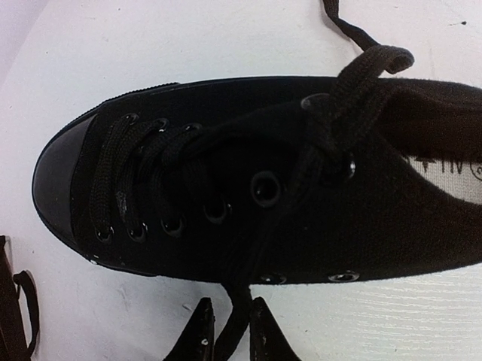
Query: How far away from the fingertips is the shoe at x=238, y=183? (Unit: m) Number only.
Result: 0.06
